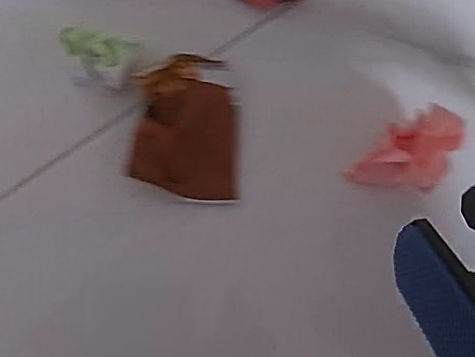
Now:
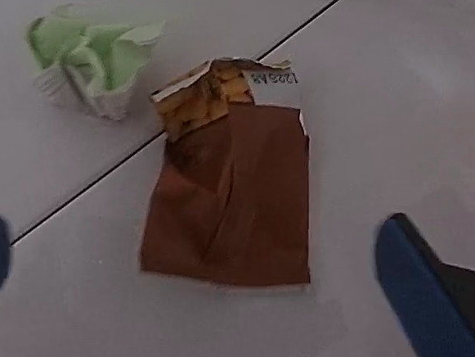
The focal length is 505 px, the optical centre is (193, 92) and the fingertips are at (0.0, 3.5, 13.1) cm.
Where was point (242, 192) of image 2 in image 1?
[192, 137]
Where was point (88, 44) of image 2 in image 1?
[102, 43]
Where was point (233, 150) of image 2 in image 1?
[185, 109]
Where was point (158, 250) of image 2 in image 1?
[139, 168]
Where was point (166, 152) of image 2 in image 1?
[147, 111]
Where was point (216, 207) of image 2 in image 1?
[175, 144]
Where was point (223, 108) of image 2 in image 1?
[181, 84]
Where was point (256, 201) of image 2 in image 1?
[200, 144]
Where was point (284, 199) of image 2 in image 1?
[218, 144]
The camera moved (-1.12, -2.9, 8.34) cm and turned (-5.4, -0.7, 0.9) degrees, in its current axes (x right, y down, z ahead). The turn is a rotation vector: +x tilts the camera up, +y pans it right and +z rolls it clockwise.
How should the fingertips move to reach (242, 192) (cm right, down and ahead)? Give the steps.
Match in image 1: (192, 137)
Lens distortion: small
Without the rotation = (192, 137) rotated by (5.4, 0.7, -0.9) degrees = (198, 89)
Shift in y = 89 - 192 = -103 px
Pixels from centre = 89 - 92 = -3 px
Depth = (focal length * move down - pixels from centre * move ahead) / shift = (505 * (-2.9) - (-3) * 8.34) / (-103) = (-1464.5 - (-25.02)) / (-103) = -1439.48 / (-103) = 14.0 cm
Right of the camera = (x - centre x) * depth / focal length = (242 - 193) * 14.0 / 505 = 1.4 cm
Down from the camera = (y - centre y) * depth / focal length = (192 - 92) * 14.0 / 505 = 2.8 cm
Offset = (right, down, depth) - fingertips = (1.4, 2.8, 14.0) - (0.0, 3.5, 13.1) = (1.4, -0.7, 0.9) cm
Between the fingers? maybe
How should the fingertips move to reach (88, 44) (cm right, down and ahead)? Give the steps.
Match in image 1: (102, 43)
Lens distortion: small
Without the rotation = (102, 43) rotated by (5.4, 0.7, -0.9) degrees = (106, -4)
Shift in y = -4 - 44 = -48 px
Pixels from centre = -4 - 92 = -96 px
Depth = (focal length * move down - pixels from centre * move ahead) / shift = (505 * (-2.9) - (-96) * 8.34) / (-48) = (-1464.5 - (-800.64)) / (-48) = -663.86 / (-48) = 13.8 cm
Right of the camera = (x - centre x) * depth / focal length = (88 - 193) * 13.8 / 505 = -2.9 cm
Down from the camera = (y - centre y) * depth / focal length = (44 - 92) * 13.8 / 505 = -1.3 cm
Offset = (right, down, depth) - fingertips = (-2.9, -1.3, 13.8) - (0.0, 3.5, 13.1) = (-2.9, -4.8, 0.7) cm
Between the fingers? no
